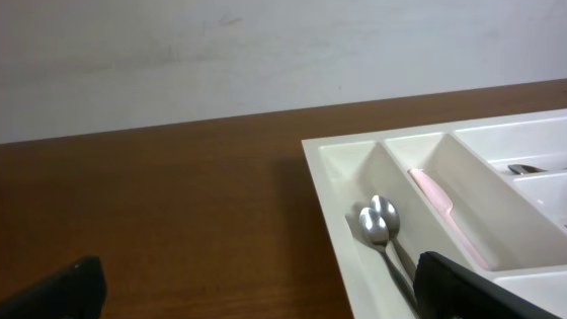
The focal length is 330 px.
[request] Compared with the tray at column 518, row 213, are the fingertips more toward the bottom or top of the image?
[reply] bottom
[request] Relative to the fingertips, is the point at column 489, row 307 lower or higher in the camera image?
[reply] lower
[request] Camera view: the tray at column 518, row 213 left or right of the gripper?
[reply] right
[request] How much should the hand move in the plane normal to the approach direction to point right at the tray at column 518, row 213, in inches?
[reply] 8.7 in to the right, then 3.8 in down
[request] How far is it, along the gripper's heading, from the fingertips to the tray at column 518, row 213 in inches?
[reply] about 6.3 in
